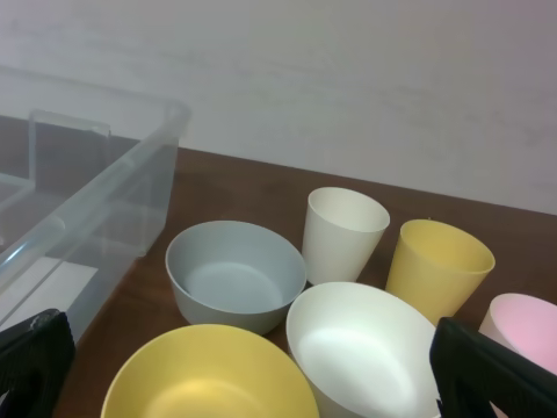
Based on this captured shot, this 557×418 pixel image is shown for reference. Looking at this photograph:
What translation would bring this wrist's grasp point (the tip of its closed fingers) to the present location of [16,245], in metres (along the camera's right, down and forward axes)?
(-0.107, -0.018, 0.062)

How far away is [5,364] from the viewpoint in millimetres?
67

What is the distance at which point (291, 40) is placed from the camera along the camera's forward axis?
52.8cm

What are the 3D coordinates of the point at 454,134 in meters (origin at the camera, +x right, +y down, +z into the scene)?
(0.264, -0.113, 0.591)

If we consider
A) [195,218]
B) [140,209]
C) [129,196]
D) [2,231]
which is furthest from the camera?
[195,218]

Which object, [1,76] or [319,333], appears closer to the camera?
[319,333]

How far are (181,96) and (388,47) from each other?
307 millimetres

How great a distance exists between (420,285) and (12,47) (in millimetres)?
643

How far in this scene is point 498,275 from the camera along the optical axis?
46.4cm

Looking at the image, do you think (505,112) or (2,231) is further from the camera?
(505,112)

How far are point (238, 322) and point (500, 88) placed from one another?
51.1 cm

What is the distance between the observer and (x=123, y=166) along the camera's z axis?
24.1 cm

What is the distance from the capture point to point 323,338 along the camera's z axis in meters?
0.32

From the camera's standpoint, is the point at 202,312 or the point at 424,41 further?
the point at 424,41

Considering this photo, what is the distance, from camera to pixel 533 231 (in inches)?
23.04

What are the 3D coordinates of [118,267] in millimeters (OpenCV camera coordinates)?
(-134, 49, 306)

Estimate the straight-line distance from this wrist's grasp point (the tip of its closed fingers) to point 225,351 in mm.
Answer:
175

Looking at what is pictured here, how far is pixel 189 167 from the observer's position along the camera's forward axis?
0.56 metres

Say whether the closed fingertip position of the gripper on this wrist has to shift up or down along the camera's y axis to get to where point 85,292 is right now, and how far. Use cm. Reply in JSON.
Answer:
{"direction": "down", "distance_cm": 2.4}

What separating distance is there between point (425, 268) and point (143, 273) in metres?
0.25

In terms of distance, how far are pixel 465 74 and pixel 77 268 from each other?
551 mm

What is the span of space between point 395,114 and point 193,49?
12.32 inches

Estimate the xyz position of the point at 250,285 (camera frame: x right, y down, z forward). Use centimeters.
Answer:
(-2.8, 7.3, 36.3)

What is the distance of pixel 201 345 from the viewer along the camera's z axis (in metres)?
0.25

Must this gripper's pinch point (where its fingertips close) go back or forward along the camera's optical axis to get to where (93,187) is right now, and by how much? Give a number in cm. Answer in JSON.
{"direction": "forward", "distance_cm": 11.5}

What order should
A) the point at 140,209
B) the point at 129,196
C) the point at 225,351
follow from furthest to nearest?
the point at 140,209, the point at 129,196, the point at 225,351

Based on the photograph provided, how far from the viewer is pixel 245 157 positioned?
61.7cm
